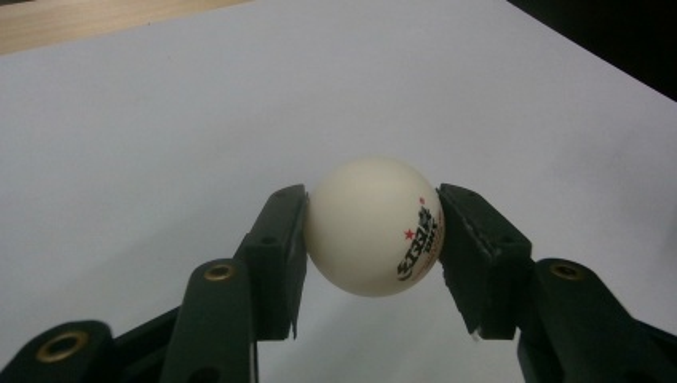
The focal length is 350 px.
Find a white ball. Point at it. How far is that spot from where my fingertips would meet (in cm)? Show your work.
Where the fingertips would meet: at (368, 214), depth ≈ 11.4 cm
White ball: at (374, 219), depth ≈ 7.1 cm
Ahead = object depth − fingertip depth = 7.1 − 11.4 = -4.3 cm
Right of the fingertips ≈ -0.2 cm
Down from the fingertips ≈ -0.2 cm
Straight-line distance = √(ahead² + right² + down²) = √((-4.3)² + (-0.2)² + (-0.2)²) = 4.3 cm
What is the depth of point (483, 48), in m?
0.361
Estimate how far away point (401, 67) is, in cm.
31.7
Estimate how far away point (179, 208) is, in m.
0.201
